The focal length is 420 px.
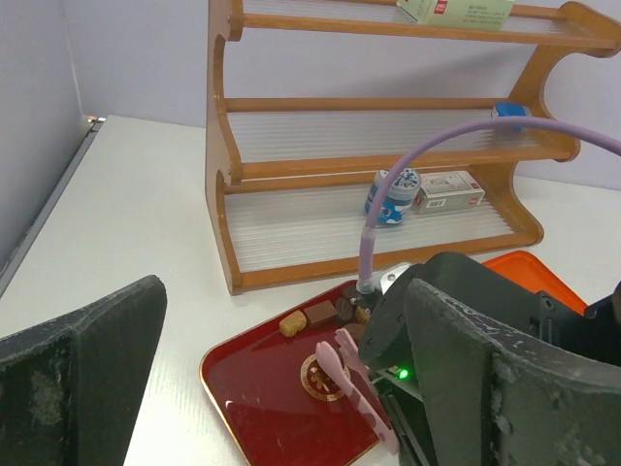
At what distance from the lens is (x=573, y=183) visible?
83.2cm

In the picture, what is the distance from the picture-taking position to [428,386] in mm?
122

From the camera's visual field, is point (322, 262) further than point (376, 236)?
No

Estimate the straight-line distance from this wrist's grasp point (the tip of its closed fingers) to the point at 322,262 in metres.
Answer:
0.401

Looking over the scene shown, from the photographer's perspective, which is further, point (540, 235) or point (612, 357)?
point (540, 235)

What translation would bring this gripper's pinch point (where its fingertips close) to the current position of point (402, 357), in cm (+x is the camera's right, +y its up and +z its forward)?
(5.1, -3.8, 4.2)

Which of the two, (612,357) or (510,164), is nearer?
(612,357)

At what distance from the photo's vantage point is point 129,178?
24.10 inches

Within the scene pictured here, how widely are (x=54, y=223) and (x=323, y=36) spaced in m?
0.457

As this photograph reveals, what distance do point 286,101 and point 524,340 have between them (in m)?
0.493

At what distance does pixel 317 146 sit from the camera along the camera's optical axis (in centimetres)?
49.7

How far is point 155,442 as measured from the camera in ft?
1.249

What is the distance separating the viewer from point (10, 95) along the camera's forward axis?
0.488 meters

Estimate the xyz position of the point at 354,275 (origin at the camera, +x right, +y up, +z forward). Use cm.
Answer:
(5.9, -5.7, 56.5)

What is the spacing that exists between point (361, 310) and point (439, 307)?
15.91 inches

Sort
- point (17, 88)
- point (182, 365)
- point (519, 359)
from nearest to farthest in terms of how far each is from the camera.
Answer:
1. point (519, 359)
2. point (182, 365)
3. point (17, 88)

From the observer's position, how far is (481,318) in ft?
0.343

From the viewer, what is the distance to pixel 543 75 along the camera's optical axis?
61.3 cm

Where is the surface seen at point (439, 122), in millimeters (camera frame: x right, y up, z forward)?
(180, 154, 590)

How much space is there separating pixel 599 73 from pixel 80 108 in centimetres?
85.2

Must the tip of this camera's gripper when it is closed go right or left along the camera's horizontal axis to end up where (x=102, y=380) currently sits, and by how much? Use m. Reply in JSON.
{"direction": "left", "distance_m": 0.041}

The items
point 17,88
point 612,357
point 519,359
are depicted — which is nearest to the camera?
point 519,359

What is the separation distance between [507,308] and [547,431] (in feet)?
0.415

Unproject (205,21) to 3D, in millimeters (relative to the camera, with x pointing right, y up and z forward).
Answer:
(-154, 307, 604)

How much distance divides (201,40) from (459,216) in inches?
19.26

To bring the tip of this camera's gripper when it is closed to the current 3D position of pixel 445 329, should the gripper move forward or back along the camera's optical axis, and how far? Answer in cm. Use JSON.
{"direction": "back", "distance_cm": 4.0}

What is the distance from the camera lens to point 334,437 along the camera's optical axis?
413 millimetres
